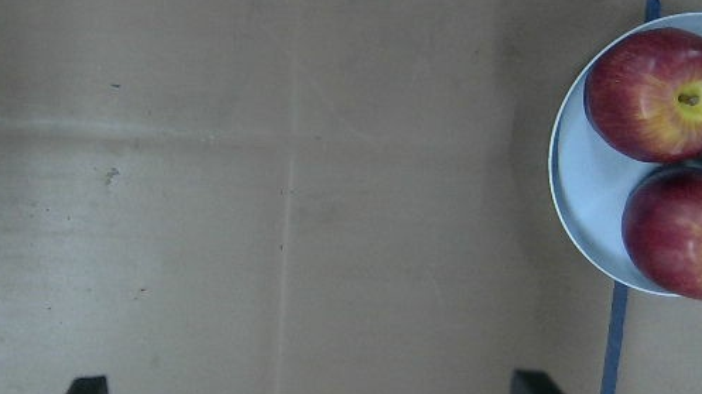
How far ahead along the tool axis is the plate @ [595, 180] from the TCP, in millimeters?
275 millimeters

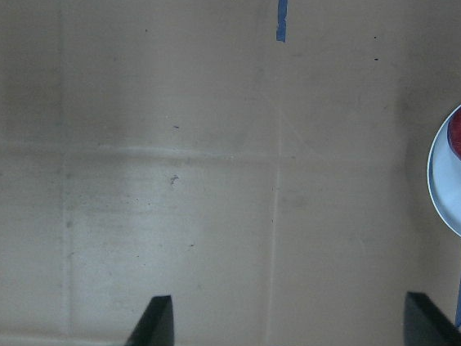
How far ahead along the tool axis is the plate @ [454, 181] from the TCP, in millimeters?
275 millimeters

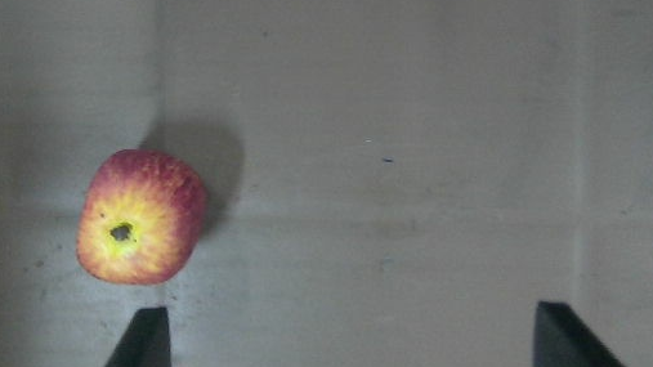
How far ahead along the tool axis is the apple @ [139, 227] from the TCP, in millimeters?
131 millimeters

